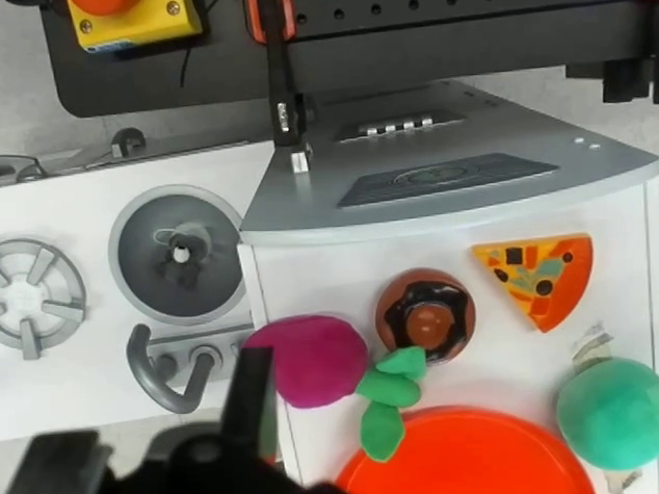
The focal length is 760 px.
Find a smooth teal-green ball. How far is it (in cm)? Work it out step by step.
Position in the image: (614, 400)
Edges: (592, 366), (641, 465)
Apparent size = sqrt((641 - 592)^2 + (465 - 366)^2) = 110 px
Real size: about 6.4 cm
Distance = focal length * real size / apparent size = 760 * 6.4 / 110 = 44.2 cm
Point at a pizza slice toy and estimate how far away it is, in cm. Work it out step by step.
Position in the image: (541, 267)
Edges: (531, 239), (540, 330)
Apparent size = sqrt((540 - 531)^2 + (330 - 239)^2) = 91 px
Real size: about 5.8 cm
Distance = focal length * real size / apparent size = 760 * 5.8 / 91 = 48.4 cm
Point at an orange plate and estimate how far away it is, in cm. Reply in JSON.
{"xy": [485, 478], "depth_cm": 51.6}
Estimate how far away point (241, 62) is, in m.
0.540
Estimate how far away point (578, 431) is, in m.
0.462
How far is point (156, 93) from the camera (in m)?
0.549
